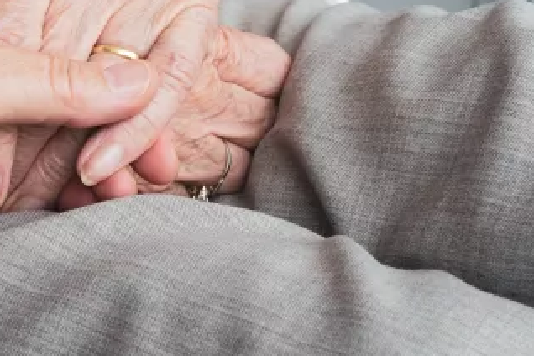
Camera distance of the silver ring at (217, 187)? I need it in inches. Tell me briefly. The range from the camera to the silver ring at (217, 187) is 25.9 in.
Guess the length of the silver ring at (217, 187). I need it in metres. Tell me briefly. The true length of the silver ring at (217, 187), not its pixel size, is 0.023 m.
